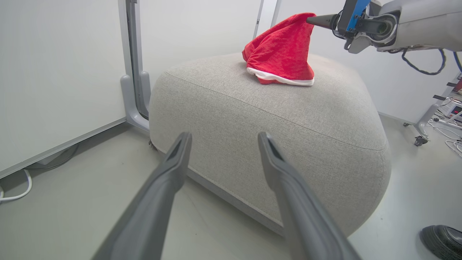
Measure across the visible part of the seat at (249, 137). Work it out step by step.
Actual size: about 54.1 cm
Endpoints: (149, 127), (389, 151)
Apparent size = sqrt((389 - 149)^2 + (151 - 127)^2) = 241 px
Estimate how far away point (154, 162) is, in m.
0.619
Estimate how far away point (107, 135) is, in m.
0.685
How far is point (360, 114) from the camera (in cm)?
33.9
